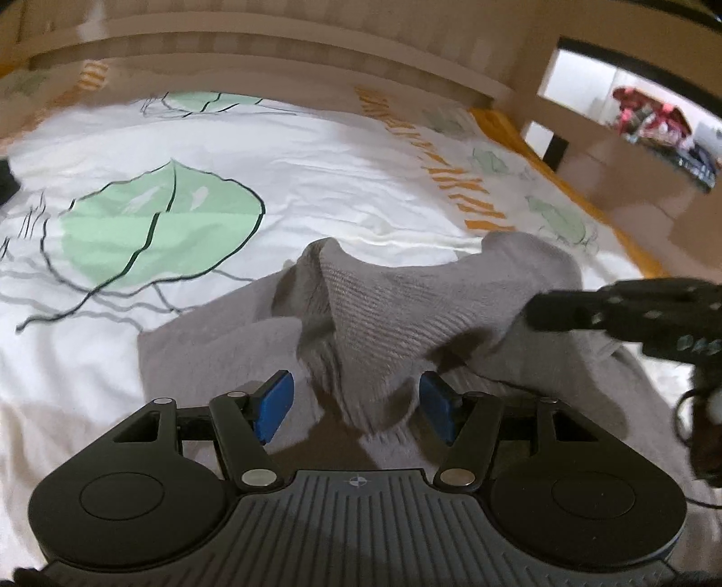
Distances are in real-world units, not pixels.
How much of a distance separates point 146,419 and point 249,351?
9.1 centimetres

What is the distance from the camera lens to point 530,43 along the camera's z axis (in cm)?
83.4

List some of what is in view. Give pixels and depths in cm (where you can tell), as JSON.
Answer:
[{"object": "bed cover", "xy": [316, 172], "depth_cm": 41.5}, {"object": "grey knit garment", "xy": [406, 307]}]

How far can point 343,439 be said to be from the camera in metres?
0.147

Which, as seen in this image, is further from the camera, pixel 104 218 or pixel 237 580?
pixel 104 218

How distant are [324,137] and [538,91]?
2.995ft

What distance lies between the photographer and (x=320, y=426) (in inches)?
5.90

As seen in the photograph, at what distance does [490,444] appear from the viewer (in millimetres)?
71

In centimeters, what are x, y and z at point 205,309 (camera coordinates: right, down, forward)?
(-9.5, 0.4, 19.7)

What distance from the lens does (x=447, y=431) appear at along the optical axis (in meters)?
0.101

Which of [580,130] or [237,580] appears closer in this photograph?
[237,580]

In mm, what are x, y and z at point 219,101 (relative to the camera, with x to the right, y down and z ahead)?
(-268, -394, 534)

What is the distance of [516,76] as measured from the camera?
94.3 centimetres

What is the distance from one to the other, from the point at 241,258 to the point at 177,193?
0.151 m

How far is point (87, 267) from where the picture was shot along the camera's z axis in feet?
0.661

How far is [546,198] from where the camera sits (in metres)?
0.591

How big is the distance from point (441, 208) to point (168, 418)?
1.353 ft

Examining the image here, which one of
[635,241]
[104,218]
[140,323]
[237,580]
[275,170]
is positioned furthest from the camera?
[635,241]
